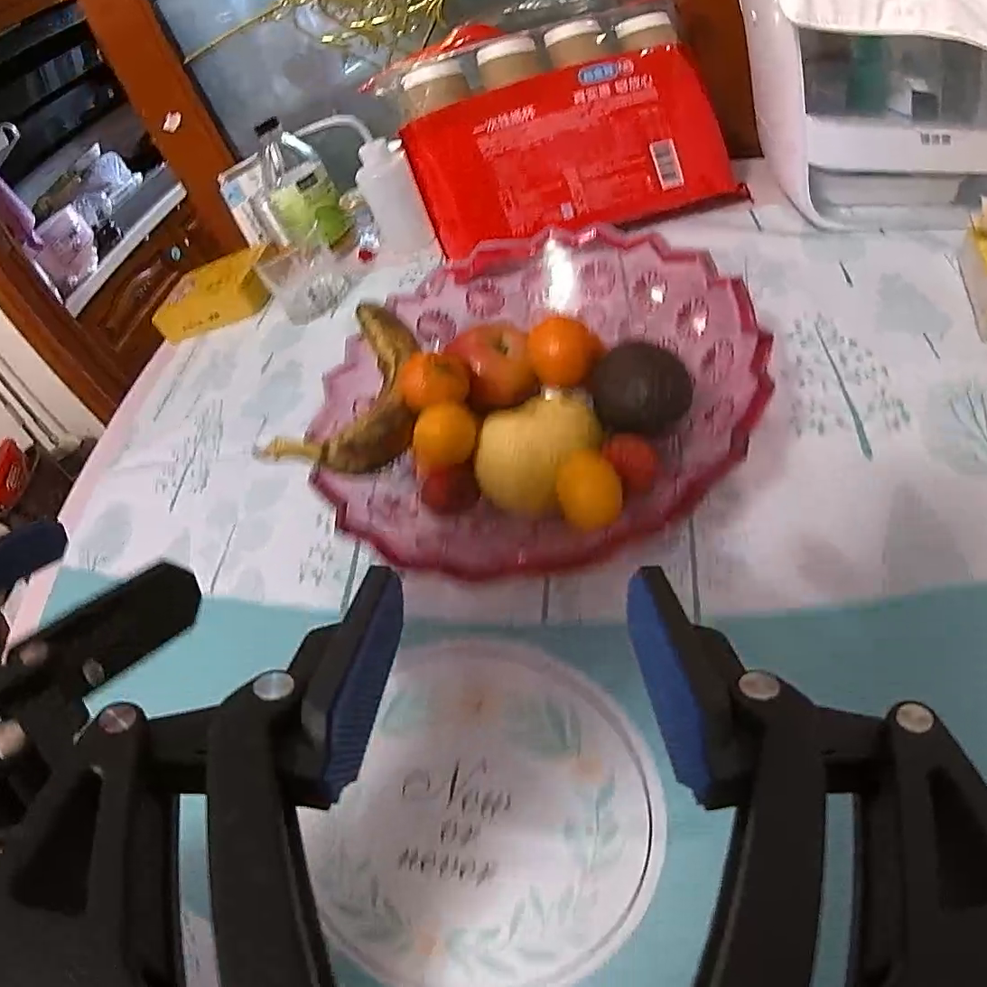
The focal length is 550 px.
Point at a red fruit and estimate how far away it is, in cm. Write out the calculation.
Location: (449, 491)
Edges: (420, 498), (475, 484)
Apparent size = sqrt((475 - 420)^2 + (498 - 484)^2) = 57 px
Real size: about 3.1 cm
Depth = focal length * real size / apparent size = 550 * 3.1 / 57 = 29.9 cm
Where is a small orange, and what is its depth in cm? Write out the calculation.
Location: (590, 488)
Edges: (558, 501), (617, 477)
Apparent size = sqrt((617 - 558)^2 + (501 - 477)^2) = 64 px
Real size: about 3.1 cm
Depth = focal length * real size / apparent size = 550 * 3.1 / 64 = 26.6 cm
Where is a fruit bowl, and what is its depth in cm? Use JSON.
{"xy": [635, 287], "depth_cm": 36.7}
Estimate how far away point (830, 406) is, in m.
0.309
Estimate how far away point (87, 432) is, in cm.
123.8
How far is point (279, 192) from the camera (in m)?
0.556
